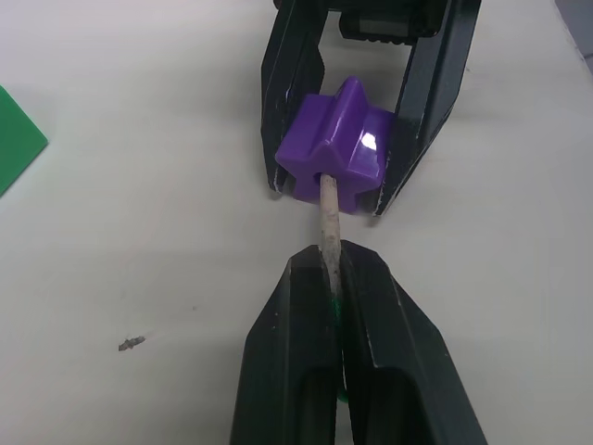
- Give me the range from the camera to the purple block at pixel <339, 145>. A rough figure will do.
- Somewhere near 0.11 meters.
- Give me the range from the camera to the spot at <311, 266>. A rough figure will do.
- Somewhere near 0.08 meters.
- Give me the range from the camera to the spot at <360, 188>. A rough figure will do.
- Somewhere near 0.12 meters.
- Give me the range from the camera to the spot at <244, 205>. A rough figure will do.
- Somewhere near 0.13 meters.
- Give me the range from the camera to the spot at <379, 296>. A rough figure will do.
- Somewhere near 0.07 meters.
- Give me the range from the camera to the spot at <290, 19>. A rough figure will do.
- Somewhere near 0.12 meters.
